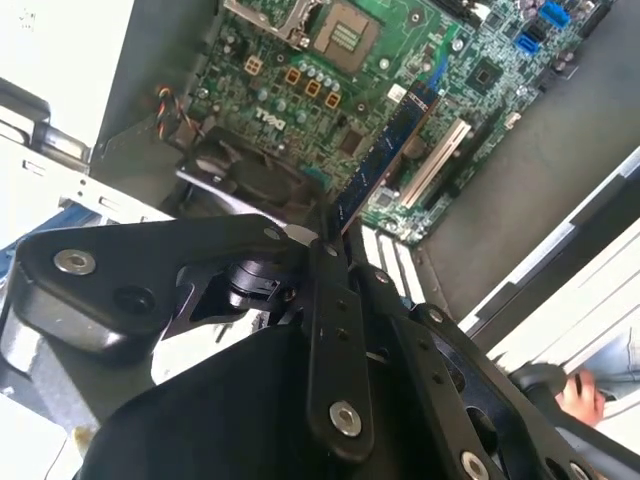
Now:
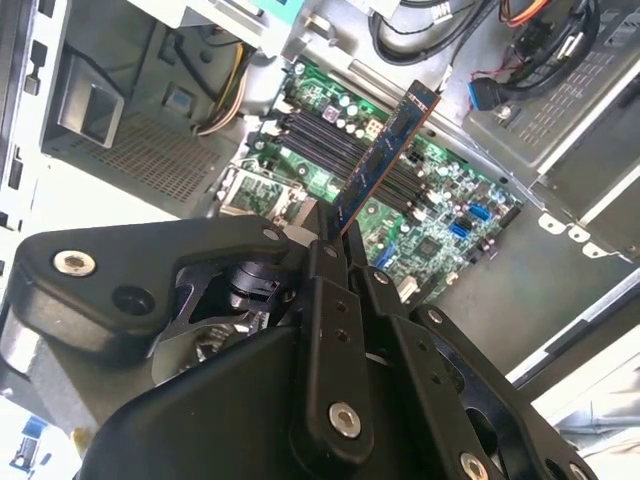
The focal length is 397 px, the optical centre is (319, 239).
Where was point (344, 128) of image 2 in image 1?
out of view
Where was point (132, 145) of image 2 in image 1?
out of view
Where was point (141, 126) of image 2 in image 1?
out of view
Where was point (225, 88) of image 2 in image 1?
out of view
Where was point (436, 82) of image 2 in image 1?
out of view
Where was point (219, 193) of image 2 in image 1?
out of view
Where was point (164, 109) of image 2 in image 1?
out of view
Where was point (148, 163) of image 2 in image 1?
out of view
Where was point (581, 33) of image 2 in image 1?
out of view
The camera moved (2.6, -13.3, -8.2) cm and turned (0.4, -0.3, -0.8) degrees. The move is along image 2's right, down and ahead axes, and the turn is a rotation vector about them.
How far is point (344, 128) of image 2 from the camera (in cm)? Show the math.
Match in image 1: out of view, so can't triangulate
Depth ≈ 33.1 cm
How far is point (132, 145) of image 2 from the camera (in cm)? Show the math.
Match in image 1: out of view, so can't triangulate
Depth ≈ 26.1 cm
